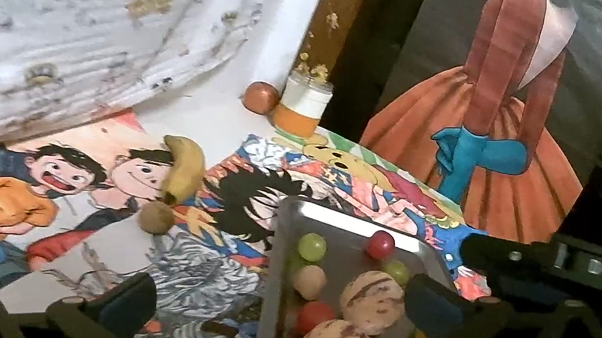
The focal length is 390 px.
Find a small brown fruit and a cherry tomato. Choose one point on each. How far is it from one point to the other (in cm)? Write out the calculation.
Small brown fruit: at (155, 217), depth ≈ 29.6 cm
Cherry tomato: at (380, 244), depth ≈ 39.6 cm
Difference across the image ≈ 20.7 cm
Depth difference = 39.6 - 29.6 = 10.0 cm
Total distance = √(difference across the image² + depth difference²) = √(20.7² + 10.0²) = 23.0 cm
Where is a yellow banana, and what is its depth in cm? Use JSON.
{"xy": [184, 179], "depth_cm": 34.4}
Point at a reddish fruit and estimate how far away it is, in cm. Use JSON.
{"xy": [310, 312], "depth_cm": 26.1}
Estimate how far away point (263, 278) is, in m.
0.310
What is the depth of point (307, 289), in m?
0.300
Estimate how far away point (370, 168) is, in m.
0.685
